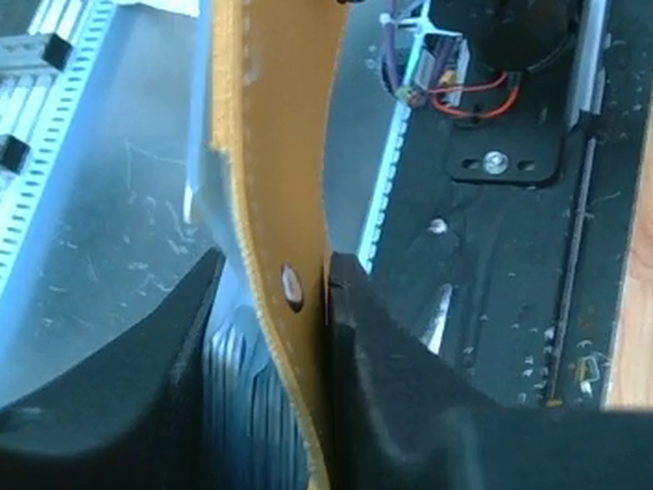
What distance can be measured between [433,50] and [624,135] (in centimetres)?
14.2

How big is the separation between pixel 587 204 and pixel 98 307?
364mm

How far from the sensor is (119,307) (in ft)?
1.965

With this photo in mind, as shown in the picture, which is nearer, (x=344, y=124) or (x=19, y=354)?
(x=344, y=124)

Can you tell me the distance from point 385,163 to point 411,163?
0.019 metres

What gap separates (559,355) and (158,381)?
372mm

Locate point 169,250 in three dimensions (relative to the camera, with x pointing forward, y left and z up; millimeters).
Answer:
(593, 117, -3)

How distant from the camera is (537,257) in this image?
0.450 m

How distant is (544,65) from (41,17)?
0.565 m

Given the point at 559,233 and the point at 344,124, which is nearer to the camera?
the point at 559,233

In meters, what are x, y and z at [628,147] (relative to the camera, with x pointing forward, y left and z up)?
(0.458, -0.174, 0.057)

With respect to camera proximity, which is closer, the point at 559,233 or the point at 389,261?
the point at 559,233

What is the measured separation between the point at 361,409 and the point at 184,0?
2.149 feet

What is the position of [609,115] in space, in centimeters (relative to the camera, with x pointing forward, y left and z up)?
(47.3, -16.9, 7.8)

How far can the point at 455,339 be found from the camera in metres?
0.457

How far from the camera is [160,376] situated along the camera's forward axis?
0.291ft

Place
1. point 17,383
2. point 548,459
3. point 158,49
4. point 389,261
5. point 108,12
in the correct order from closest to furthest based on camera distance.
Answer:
point 548,459 < point 389,261 < point 17,383 < point 158,49 < point 108,12

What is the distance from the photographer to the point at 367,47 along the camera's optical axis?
0.564m

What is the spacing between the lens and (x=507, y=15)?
1.351 feet

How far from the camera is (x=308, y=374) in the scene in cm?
10.1

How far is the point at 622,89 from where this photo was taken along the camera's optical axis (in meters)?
0.473

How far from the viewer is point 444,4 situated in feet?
1.361

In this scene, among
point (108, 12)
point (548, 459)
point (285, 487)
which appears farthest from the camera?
point (108, 12)
